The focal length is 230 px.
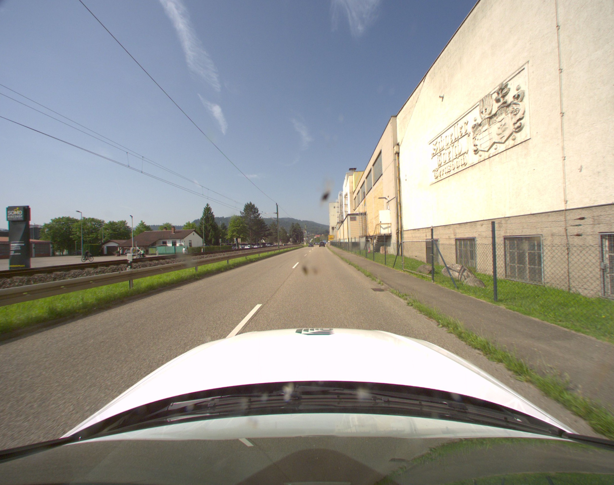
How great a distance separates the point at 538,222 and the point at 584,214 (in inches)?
47.4

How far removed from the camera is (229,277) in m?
10.7

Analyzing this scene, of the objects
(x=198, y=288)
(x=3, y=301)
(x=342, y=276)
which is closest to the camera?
(x=3, y=301)

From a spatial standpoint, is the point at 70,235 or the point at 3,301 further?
the point at 70,235

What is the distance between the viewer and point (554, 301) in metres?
5.19

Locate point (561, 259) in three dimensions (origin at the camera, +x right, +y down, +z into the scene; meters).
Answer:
(7.40, 0.54, 6.81)

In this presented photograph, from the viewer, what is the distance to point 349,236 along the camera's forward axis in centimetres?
3239

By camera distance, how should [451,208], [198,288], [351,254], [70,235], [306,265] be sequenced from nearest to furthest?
[198,288] < [451,208] < [306,265] < [351,254] < [70,235]

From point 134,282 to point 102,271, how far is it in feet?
13.5

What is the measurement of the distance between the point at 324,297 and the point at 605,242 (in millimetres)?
7333

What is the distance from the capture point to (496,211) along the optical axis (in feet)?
29.7

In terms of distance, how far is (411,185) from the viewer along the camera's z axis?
635 inches

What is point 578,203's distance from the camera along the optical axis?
6361 mm

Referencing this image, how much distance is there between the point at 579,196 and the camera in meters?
6.35

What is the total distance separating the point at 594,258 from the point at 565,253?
0.67 m

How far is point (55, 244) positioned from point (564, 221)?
11288 cm

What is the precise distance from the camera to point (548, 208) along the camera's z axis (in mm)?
7151

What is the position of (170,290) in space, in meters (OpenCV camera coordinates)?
(-4.82, 1.67, 7.85)

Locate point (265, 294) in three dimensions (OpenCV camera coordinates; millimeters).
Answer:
(-1386, 1602, 6973)

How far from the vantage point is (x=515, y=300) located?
532cm

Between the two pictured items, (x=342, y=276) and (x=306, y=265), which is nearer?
(x=342, y=276)

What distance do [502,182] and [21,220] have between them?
35.5m

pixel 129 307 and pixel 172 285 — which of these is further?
pixel 172 285
